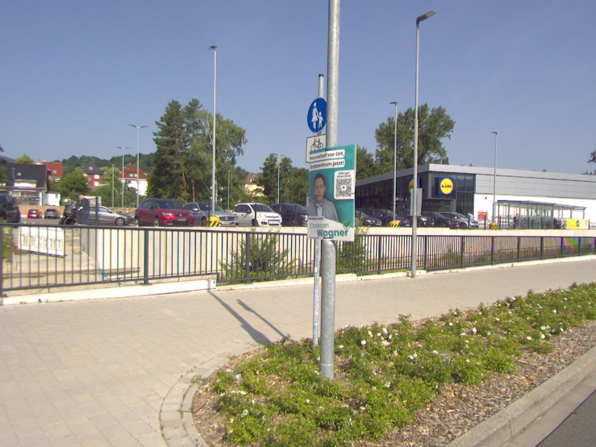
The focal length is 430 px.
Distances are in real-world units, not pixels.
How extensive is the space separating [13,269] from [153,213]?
6.65 m

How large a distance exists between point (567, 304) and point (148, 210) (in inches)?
566

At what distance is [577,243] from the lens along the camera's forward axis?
23814mm

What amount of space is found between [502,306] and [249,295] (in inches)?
199

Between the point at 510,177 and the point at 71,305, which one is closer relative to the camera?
the point at 71,305

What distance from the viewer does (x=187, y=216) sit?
65.4ft

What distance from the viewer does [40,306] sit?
692 centimetres

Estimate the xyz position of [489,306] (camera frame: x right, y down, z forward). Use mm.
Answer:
(3915, 1629, 8965)

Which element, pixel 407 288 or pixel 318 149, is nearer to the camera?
pixel 318 149

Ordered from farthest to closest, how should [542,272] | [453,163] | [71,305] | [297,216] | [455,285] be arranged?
1. [453,163]
2. [297,216]
3. [542,272]
4. [455,285]
5. [71,305]

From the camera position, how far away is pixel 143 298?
26.5ft

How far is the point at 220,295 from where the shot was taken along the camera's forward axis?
8.84m

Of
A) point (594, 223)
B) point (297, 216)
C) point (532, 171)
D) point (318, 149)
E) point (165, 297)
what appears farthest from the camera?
point (594, 223)

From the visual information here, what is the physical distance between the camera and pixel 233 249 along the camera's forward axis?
19.8 metres

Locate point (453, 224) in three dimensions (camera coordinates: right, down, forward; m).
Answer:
(12.52, 0.12, 35.14)

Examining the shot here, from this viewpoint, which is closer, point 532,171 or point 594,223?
point 532,171

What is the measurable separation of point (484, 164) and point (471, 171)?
1.58 meters

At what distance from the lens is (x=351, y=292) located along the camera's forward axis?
1013 cm

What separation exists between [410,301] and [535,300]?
8.33 feet

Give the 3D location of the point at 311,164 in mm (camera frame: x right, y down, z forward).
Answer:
(135, -558, 4254)

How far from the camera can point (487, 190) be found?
51.5 m

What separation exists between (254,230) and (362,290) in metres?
2.96

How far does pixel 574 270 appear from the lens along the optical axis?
17.9 m
